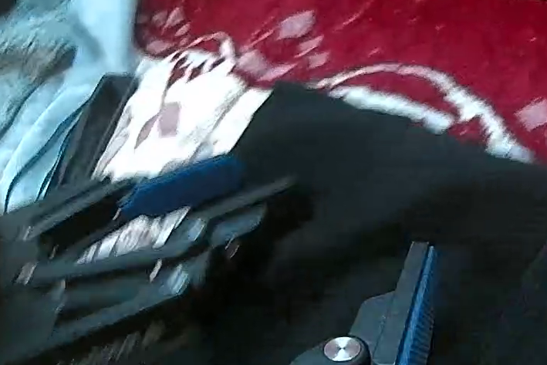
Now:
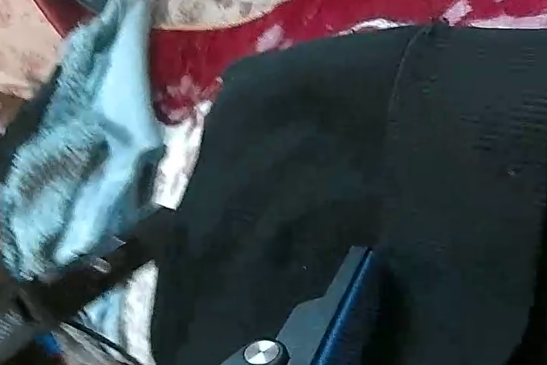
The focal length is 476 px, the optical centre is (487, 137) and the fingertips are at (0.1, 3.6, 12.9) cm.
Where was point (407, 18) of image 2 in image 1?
[473, 92]
